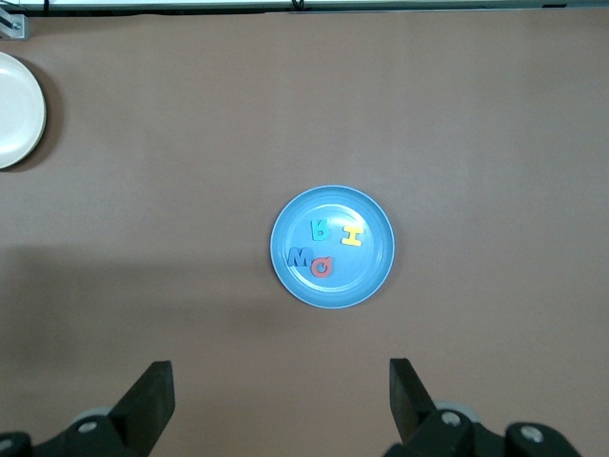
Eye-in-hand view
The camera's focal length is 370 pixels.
Any idea how wide the blue plate at (333, 245) is? (Unit: centimeters) Just the number. Answer: 19.8
